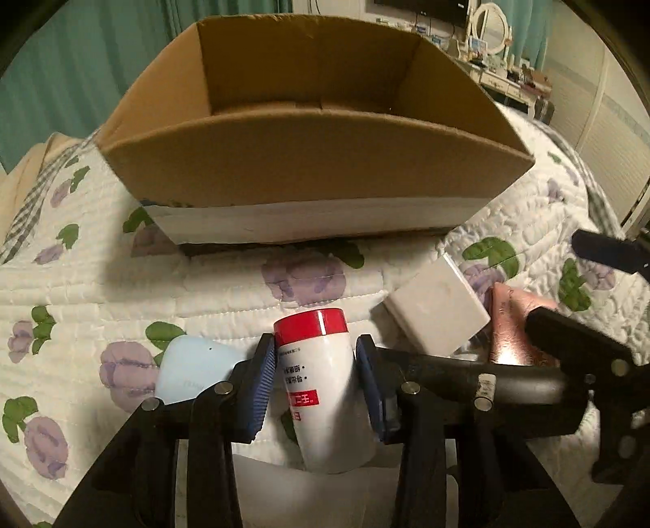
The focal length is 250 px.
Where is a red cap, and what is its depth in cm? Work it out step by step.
Position in the image: (310, 326)
Edge pixels: (274, 332), (344, 317)
Span in the image = √((344 − 274)² + (332 − 317)²) = 72 px
Physical span ≈ 3.3 cm
Distance from the camera = focal length × physical span / span in the image = 250 × 3.3 / 72 = 11.5 cm
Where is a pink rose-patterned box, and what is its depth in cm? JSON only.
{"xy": [514, 325], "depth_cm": 12.1}
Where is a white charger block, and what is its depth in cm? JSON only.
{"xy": [437, 310], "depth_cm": 12.8}
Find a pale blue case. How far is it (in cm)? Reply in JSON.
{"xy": [190, 373], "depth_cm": 9.8}
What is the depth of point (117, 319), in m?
0.119
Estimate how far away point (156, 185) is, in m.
0.080
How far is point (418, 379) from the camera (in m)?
0.102
